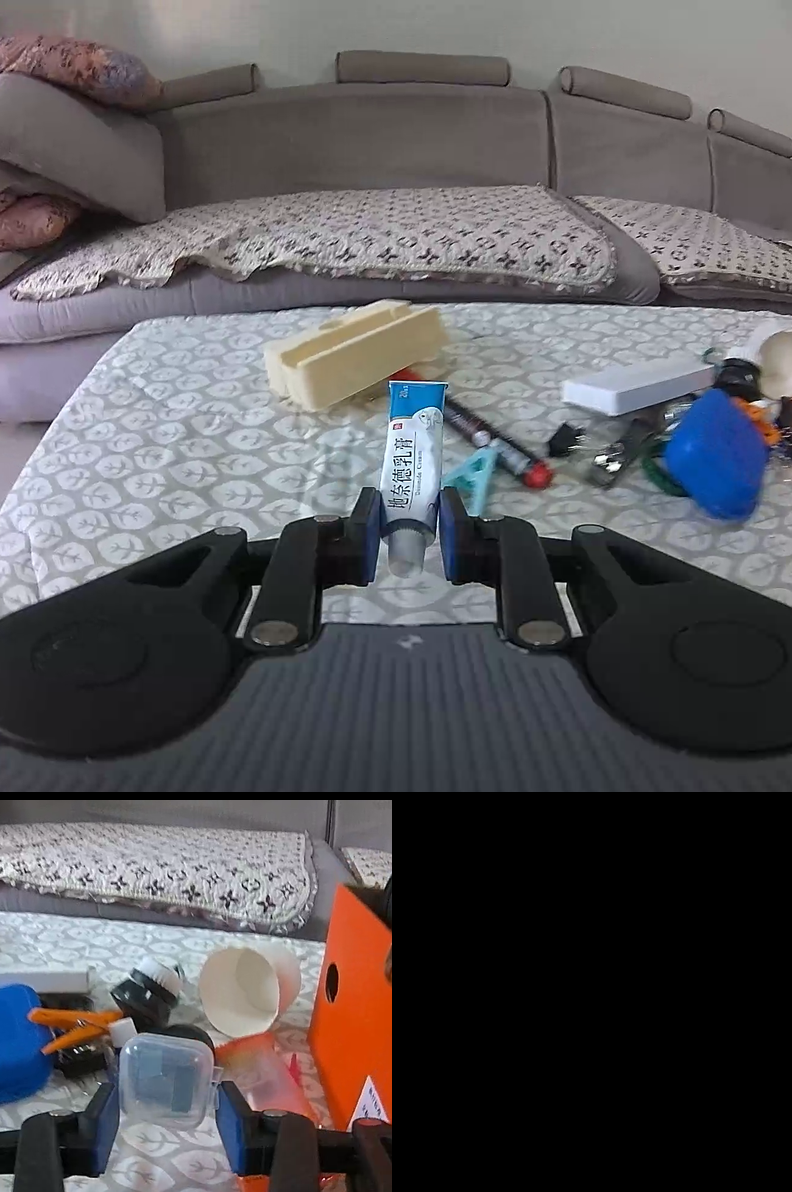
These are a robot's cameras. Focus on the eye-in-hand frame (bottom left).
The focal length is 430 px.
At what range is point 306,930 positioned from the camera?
589 mm

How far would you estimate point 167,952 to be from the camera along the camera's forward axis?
28.9 cm

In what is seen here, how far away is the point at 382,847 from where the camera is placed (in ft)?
3.402

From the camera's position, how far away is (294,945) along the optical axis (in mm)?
308

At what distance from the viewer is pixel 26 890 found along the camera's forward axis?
0.603 m

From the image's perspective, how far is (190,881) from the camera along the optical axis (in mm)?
595

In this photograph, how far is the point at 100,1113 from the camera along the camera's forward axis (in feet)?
0.305

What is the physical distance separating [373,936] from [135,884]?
49.9cm

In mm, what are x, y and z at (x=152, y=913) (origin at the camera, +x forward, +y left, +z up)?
(609, 62, 118)

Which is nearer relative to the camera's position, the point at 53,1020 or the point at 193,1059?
the point at 193,1059

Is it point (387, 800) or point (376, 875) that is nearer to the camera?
point (376, 875)

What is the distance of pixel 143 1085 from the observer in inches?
4.12

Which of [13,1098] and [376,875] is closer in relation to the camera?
[13,1098]

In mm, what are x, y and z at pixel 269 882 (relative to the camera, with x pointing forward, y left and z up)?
(600, -106, 163)

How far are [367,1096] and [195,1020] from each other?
0.106 m

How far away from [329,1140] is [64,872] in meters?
0.609

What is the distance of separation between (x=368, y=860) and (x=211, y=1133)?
2.722 ft

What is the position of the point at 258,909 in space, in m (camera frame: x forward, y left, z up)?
(0.581, -0.086, 0.118)

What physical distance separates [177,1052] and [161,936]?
0.211 metres

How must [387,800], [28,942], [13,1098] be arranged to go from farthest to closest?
1. [387,800]
2. [28,942]
3. [13,1098]

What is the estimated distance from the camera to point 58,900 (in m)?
0.606

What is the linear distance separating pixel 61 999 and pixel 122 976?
5.6cm

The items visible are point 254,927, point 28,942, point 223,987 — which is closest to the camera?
point 223,987
